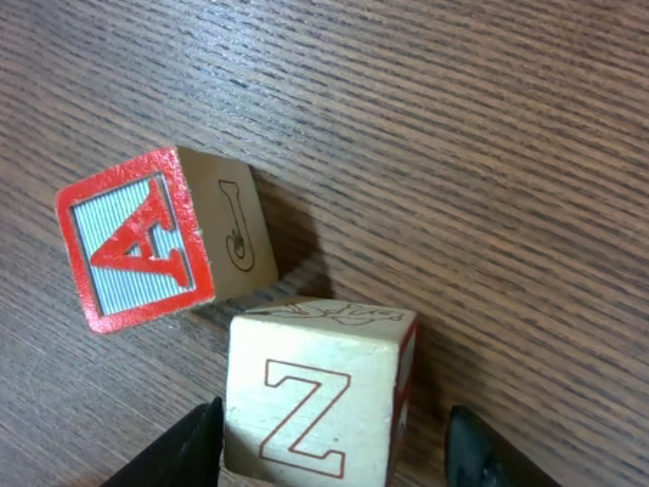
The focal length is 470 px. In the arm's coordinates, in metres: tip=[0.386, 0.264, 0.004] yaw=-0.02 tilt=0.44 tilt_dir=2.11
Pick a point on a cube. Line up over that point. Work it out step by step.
Cube: at (145, 245)
Where the gripper would land: (332, 427)
Gap right in the picture ~ -0.032 m
Gap up in the picture ~ 0.036 m
Picture right, in the arm's axes = (cos(yaw), sin(yaw)) = (cos(-0.02), sin(-0.02)) = (1.000, -0.020)
Picture up, in the arm's axes = (-sin(yaw), cos(yaw)) = (0.020, 1.000)
Move = gap right * picture right + gap up * picture up = -0.032 * (1.000, -0.020) + 0.036 * (0.020, 1.000) = (-0.031, 0.037) m
New position = tip + move = (0.386, 0.264) + (-0.031, 0.037) = (0.355, 0.301) m
Length of the move = sqrt((-0.031)**2 + 0.037**2) = 0.048 m
Lined up before moving (within 0.02 m)? 0.048 >= 0.02, so no
